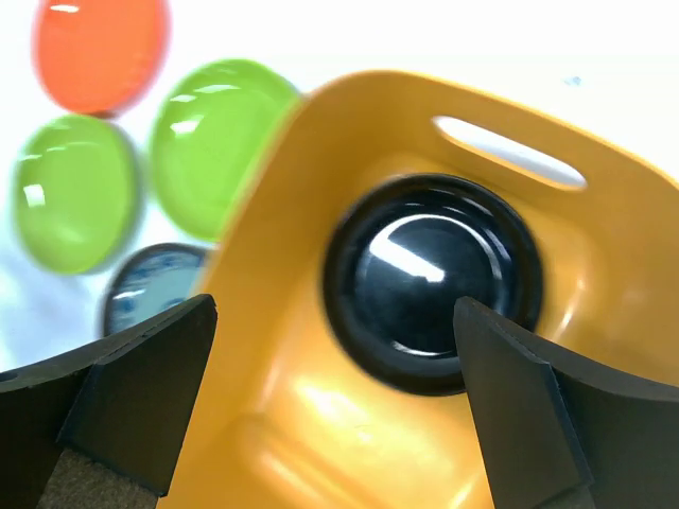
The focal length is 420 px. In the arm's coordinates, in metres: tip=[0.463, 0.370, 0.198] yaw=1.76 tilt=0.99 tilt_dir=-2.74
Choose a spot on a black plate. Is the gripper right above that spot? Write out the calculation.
Black plate: pixel (430, 281)
Where the gripper would land: (408, 297)
Error right in the picture ≈ 0.015 m
Error up in the picture ≈ 0.010 m
Picture right, in the arm's axes = (cos(yaw), sin(yaw)) = (cos(1.76), sin(1.76)) = (-0.188, 0.982)
Picture up, in the arm's axes = (-sin(yaw), cos(yaw)) = (-0.982, -0.188)
Move = error right × picture right + error up × picture up = 0.015 × (-0.188, 0.982) + 0.010 × (-0.982, -0.188) = (-0.013, 0.013) m
Goal = tip + move = (0.463, 0.370) + (-0.013, 0.013) = (0.450, 0.383) m
Length of the move = √((-0.013)² + 0.013²) = 0.018 m
Lined up (within 0.02 m)? 0.018 < 0.02, so yes
